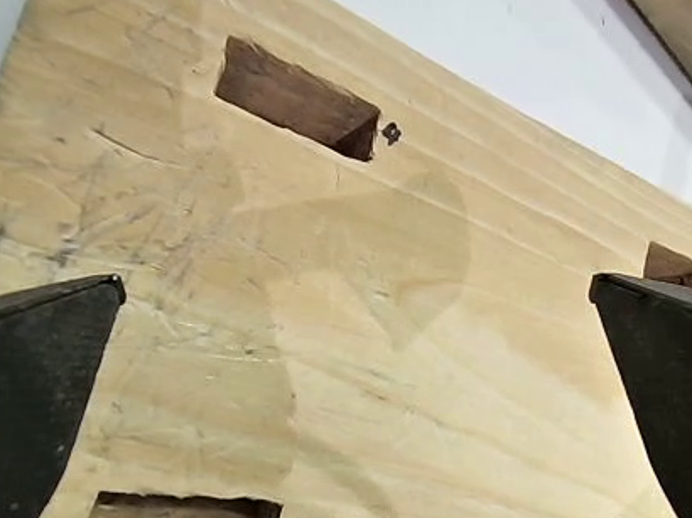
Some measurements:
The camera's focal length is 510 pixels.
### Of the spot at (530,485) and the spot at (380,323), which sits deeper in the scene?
spot at (530,485)

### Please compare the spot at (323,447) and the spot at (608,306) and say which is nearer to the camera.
spot at (608,306)

